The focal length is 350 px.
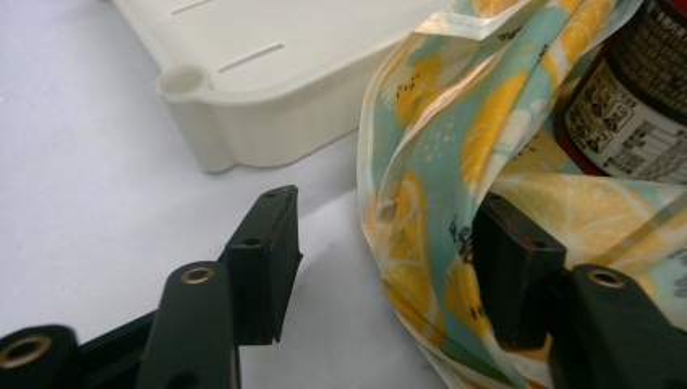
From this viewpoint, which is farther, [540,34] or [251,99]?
[251,99]

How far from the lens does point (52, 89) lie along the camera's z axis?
6.47 inches

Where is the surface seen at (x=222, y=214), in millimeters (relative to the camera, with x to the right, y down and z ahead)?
(-43, 7, 125)

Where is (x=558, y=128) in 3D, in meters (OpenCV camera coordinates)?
(0.084, -0.026, 0.136)

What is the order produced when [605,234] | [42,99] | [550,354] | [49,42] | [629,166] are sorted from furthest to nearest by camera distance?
[49,42]
[42,99]
[629,166]
[605,234]
[550,354]

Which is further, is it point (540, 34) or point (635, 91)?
point (635, 91)

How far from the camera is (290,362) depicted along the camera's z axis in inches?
3.82

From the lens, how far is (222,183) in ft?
0.434

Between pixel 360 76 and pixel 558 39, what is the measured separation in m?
0.060

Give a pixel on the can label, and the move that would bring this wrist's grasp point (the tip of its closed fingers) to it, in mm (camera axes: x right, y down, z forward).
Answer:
[624,122], offset (79, -30, -3)

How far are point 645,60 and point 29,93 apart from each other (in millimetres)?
241

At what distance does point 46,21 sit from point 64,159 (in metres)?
0.115

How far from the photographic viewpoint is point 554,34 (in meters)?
0.082

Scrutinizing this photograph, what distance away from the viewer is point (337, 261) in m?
0.114

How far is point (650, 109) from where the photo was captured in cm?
10.3

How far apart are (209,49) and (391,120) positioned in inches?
4.57

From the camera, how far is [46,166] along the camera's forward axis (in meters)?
0.138

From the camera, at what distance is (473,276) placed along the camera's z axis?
60mm
